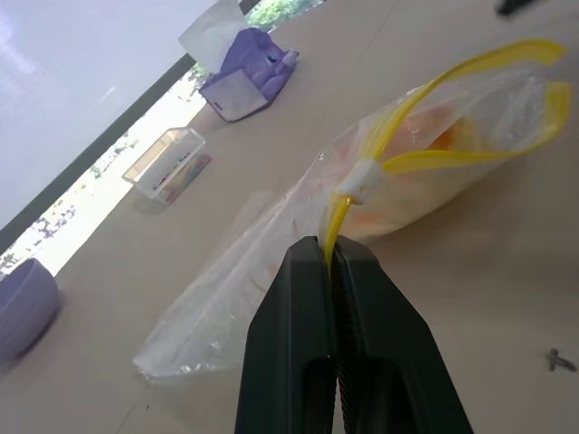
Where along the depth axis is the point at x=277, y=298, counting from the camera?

7.1 cm

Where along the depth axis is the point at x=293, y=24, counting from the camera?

67.6 cm

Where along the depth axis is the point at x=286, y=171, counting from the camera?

29.7 cm

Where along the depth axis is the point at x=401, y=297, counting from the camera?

7.0 cm

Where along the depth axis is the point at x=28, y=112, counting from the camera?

62.3 cm

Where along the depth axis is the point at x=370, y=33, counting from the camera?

39.0 cm

